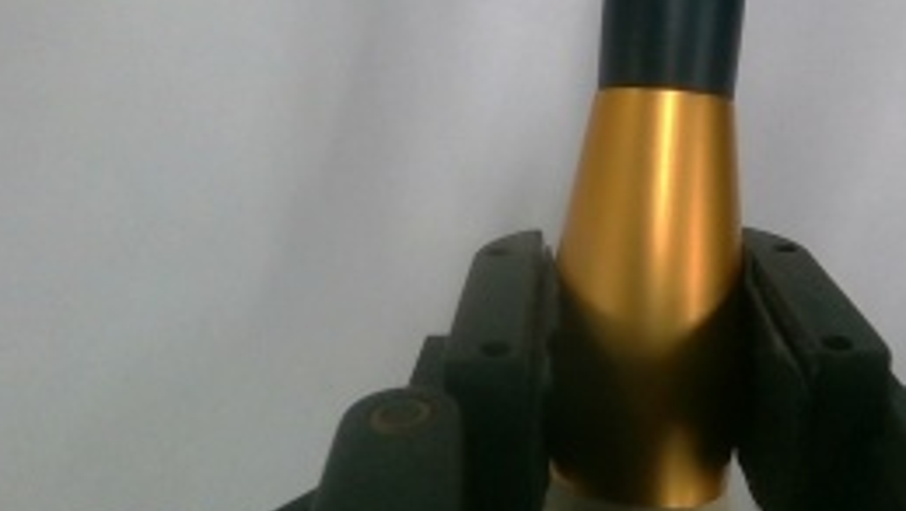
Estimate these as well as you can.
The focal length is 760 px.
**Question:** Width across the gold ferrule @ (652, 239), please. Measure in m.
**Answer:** 0.019m

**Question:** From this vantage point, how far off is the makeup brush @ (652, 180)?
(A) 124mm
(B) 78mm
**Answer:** (B) 78mm

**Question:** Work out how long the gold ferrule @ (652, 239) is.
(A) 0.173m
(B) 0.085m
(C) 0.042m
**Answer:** (C) 0.042m

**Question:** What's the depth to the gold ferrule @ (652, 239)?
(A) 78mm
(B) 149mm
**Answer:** (A) 78mm

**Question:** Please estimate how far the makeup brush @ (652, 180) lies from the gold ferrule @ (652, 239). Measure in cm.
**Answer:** 0.6cm

